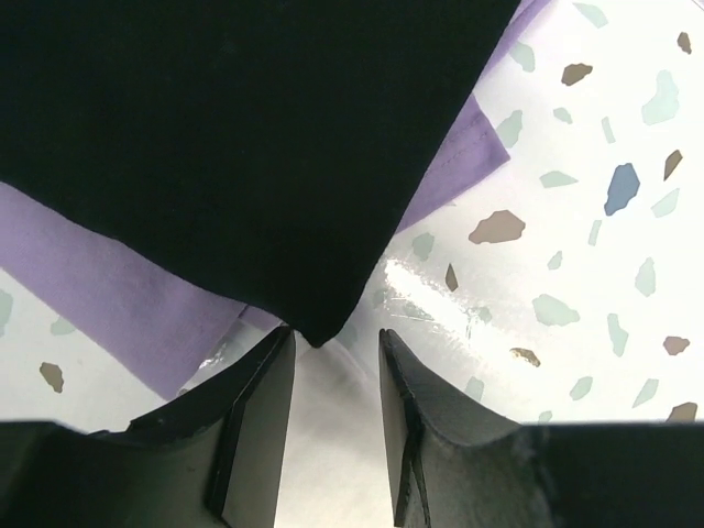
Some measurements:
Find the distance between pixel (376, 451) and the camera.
17.4 centimeters.
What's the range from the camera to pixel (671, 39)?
16.8 centimeters.
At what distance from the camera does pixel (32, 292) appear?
14.9 centimeters.
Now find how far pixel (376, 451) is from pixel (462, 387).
4.4 centimeters.
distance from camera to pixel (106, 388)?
16.7 centimeters.
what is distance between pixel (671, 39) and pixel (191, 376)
22.9 centimeters.
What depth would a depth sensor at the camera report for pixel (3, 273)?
16.2 centimeters.
